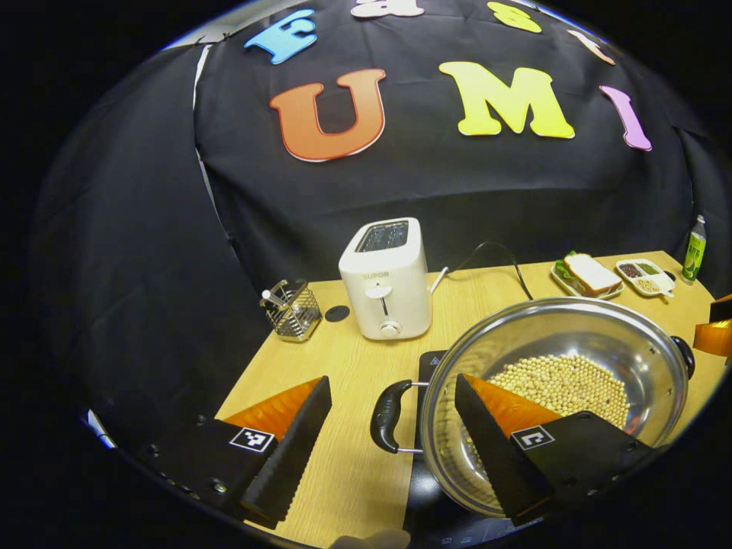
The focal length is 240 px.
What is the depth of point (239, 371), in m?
0.588
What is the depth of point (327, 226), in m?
0.590
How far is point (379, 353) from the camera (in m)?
0.355
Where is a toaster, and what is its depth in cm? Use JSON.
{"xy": [383, 258], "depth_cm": 32.2}
